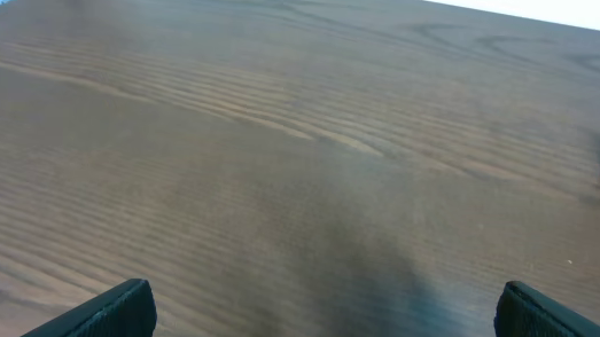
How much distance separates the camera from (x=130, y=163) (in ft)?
1.027

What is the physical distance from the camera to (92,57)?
421mm

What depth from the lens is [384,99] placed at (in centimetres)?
37.4

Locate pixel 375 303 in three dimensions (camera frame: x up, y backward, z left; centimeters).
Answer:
(-8.5, -23.1, -4.8)

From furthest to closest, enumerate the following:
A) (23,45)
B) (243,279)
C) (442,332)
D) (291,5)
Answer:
(291,5), (23,45), (243,279), (442,332)

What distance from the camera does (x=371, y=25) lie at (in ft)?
1.588

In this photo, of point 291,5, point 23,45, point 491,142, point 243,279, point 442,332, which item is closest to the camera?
point 442,332

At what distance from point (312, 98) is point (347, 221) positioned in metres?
0.151

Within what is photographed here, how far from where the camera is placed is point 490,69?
416mm

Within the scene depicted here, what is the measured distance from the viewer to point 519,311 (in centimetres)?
8.2

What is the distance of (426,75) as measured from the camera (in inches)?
16.02

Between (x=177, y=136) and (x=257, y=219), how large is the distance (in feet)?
0.385

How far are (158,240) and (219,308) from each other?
6.9cm

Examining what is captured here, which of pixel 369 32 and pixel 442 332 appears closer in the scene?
pixel 442 332

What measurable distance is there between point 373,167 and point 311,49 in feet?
0.644

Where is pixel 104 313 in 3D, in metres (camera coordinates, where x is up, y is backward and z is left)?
(-0.030, -0.079, 0.040)

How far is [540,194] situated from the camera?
290mm

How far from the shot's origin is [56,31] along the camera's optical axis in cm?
46.0

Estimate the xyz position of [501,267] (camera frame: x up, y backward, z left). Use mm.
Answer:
(-68, -246, -139)

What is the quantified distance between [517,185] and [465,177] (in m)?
0.044

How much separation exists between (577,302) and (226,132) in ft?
0.966

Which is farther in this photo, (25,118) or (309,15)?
(309,15)

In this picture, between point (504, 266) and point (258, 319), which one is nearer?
point (258, 319)
